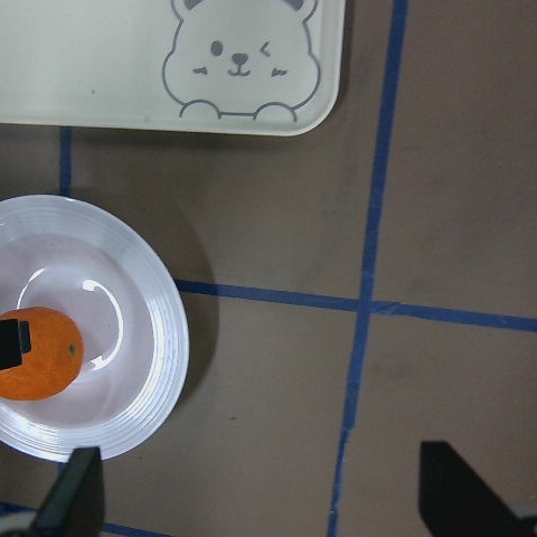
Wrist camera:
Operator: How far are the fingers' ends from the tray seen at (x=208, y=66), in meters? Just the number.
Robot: 0.302
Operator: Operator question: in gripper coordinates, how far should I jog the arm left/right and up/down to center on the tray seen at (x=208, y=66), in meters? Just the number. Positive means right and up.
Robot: -0.022, 0.183
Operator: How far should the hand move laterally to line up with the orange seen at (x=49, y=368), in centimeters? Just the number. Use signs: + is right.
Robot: -13.7
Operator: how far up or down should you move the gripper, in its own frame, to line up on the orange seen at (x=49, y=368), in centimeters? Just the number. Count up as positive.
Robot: -3.6
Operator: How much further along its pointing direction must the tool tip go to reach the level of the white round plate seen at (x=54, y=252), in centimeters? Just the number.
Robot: 25.8
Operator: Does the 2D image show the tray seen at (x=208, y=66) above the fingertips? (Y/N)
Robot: Y.
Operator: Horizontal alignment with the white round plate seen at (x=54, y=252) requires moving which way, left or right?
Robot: left
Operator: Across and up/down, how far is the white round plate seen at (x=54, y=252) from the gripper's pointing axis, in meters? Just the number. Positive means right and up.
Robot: -0.146, 0.045
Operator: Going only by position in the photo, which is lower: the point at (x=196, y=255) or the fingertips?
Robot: The fingertips.
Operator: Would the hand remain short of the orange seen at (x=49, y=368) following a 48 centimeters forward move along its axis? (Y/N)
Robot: N.
